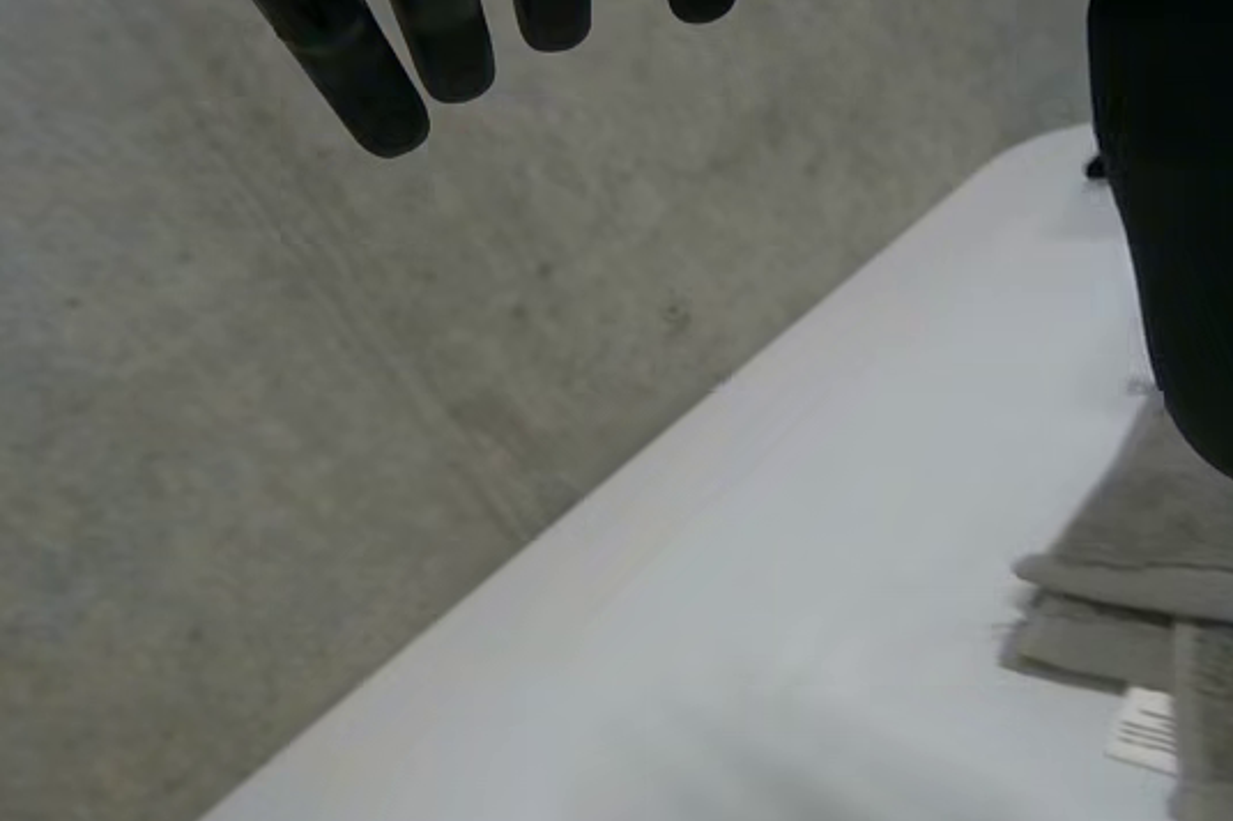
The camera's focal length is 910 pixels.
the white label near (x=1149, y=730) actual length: 2.6 cm
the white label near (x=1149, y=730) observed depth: 29.1 cm
